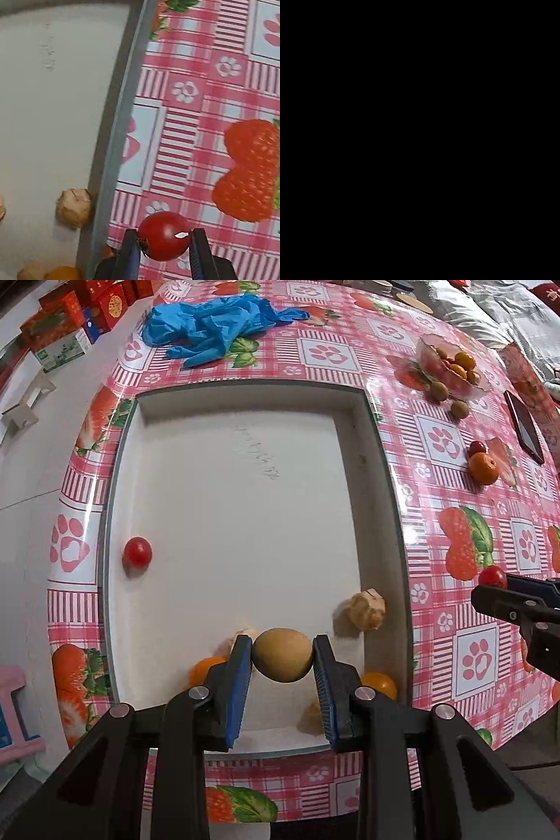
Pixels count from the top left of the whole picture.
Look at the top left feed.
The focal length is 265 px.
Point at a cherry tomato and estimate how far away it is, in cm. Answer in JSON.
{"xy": [163, 235], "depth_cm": 11.1}
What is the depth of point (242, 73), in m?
0.193
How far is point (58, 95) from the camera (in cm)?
21.1
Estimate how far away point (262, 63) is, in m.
0.191
